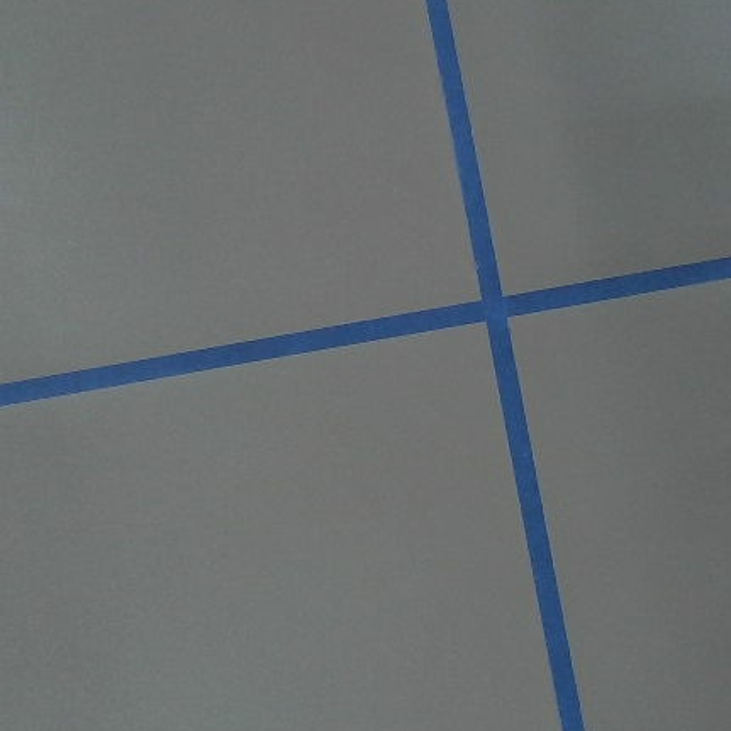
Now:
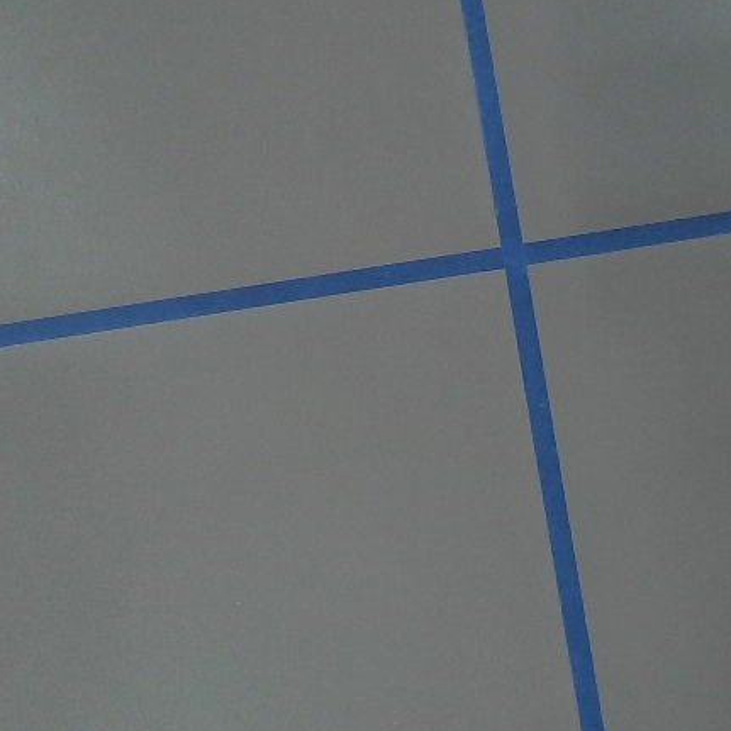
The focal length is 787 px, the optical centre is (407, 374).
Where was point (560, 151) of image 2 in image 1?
[538, 206]
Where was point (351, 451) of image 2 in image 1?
[341, 502]
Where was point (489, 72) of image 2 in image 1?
[467, 131]
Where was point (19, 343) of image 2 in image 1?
[16, 402]
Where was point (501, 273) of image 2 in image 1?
[482, 326]
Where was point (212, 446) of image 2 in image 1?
[205, 500]
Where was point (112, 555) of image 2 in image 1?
[110, 607]
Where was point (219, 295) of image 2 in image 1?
[210, 352]
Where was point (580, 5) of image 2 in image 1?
[555, 65]
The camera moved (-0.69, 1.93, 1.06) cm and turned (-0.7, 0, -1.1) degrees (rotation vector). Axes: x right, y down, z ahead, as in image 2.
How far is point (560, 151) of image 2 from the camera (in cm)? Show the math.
Same point in image 1: (538, 206)
Lens distortion: small
Corrected for the turn = (538, 206) rotated by (0.7, 0, 1.1) degrees = (542, 198)
Disparity in y = 198 - 151 = 47 px
Pixels from centre = 198 - 374 = -176 px
Depth = (focal length * move down - pixels from centre * move ahead) / disparity = (787 * 1.93 - (-176) * 1.06) / 47 = (1518.91 - (-186.56)) / 47 = 1705.47 / 47 = 36.3 cm
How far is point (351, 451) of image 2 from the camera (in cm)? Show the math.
Same point in image 1: (341, 502)
Lens distortion: small
Corrected for the turn = (341, 502) rotated by (0.7, 0, 1.1) degrees = (339, 491)
Disparity in y = 491 - 451 = 40 px
Pixels from centre = 491 - 374 = 117 px
Depth = (focal length * move down - pixels from centre * move ahead) / disparity = (787 * 1.93 - 117 * 1.06) / 40 = (1518.91 - 124.02) / 40 = 1394.89 / 40 = 34.9 cm
